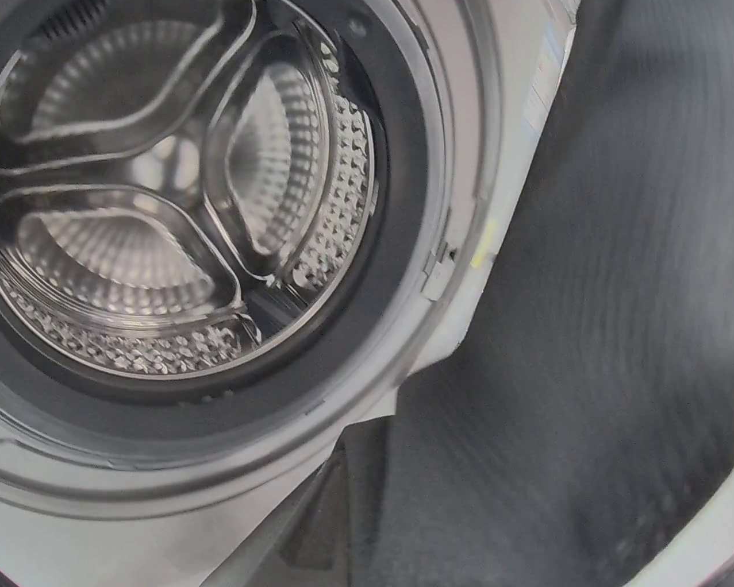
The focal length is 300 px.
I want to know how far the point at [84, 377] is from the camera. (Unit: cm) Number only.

15.6

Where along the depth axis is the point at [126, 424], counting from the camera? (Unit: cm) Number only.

15.9

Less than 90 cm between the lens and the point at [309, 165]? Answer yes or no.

Yes

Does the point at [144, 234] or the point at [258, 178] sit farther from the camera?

point at [258, 178]

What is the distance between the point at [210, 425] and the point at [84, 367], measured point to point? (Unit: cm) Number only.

10.7

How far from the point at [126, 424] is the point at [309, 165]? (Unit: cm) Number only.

43.9

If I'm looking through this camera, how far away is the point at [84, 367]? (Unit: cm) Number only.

16.2

